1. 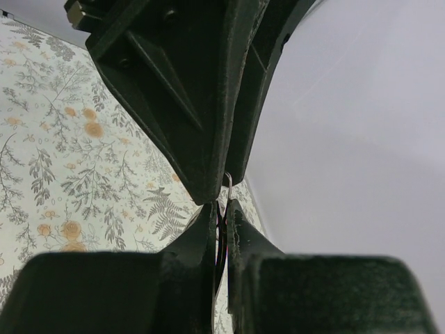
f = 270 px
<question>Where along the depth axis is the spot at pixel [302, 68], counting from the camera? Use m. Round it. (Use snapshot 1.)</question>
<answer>0.81 metres</answer>
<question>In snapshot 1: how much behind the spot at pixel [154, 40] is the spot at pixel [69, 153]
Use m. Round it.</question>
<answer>0.39 metres</answer>
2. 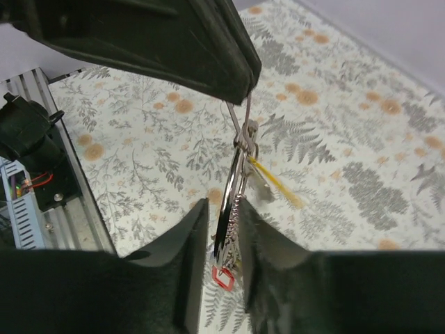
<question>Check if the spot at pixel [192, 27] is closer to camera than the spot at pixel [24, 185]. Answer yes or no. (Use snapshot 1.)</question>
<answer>Yes</answer>
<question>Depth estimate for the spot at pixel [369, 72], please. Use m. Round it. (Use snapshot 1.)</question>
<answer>0.68 metres</answer>
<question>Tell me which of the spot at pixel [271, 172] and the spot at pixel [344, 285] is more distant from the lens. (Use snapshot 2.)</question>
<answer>The spot at pixel [271, 172]</answer>
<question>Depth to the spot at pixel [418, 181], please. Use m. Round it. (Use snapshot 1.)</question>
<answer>0.58 metres</answer>
